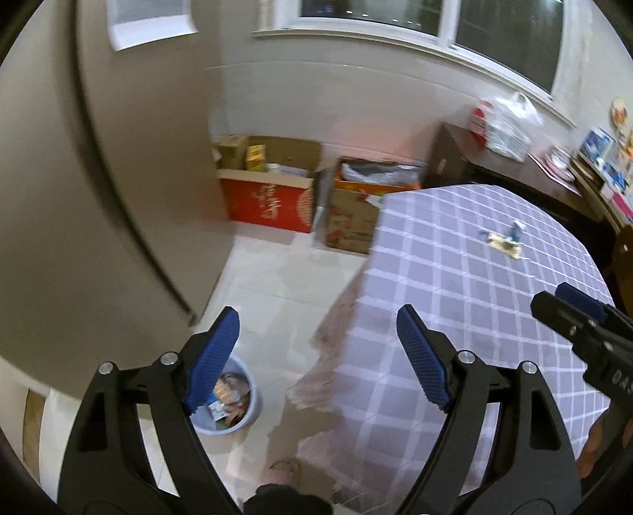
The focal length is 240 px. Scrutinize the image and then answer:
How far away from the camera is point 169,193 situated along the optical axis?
586 millimetres

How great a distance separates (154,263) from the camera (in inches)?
22.78

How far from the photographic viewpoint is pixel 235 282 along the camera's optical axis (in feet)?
3.369

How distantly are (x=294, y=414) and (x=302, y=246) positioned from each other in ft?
2.501

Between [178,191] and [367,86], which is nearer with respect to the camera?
[178,191]

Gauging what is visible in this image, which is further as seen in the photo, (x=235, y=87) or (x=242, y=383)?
(x=235, y=87)

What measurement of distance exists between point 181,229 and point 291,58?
806mm

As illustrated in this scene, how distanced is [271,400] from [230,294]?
0.481 metres

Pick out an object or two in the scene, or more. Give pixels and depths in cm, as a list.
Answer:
- bin (232, 400): 61.5 cm
- checked tablecloth (455, 301): 20.9 cm

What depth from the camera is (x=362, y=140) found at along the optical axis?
1035 mm

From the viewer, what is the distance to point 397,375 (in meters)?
0.162

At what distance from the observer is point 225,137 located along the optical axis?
1.038m

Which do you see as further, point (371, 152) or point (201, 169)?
point (371, 152)

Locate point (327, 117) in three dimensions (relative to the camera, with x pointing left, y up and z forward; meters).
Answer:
(-0.041, 0.573, 0.981)

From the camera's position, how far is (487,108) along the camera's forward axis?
2.152ft

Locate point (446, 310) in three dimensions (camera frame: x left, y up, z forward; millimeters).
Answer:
(-121, -62, 202)

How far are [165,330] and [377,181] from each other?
953 millimetres

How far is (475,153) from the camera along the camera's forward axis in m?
0.644
